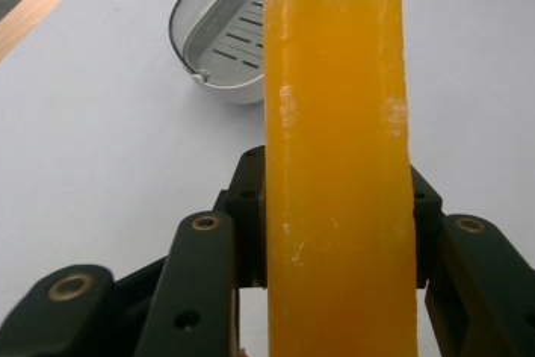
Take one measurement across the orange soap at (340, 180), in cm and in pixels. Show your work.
Actual size ≈ 3.4 cm
Endpoints: (266, 182), (409, 180)
Size in pixels = √((409 − 266)² + (182 − 180)²) = 143 px
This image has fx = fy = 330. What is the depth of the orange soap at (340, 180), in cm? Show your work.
Depth = focal length × actual size / size in pixels = 330 × 3.4 / 143 = 7.8 cm
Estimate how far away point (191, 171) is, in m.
0.250
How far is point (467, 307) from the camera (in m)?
0.061
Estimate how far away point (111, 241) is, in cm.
24.1
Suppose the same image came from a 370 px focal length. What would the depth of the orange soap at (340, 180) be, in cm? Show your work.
Depth = focal length × actual size / size in pixels = 370 × 3.4 / 143 = 8.8 cm
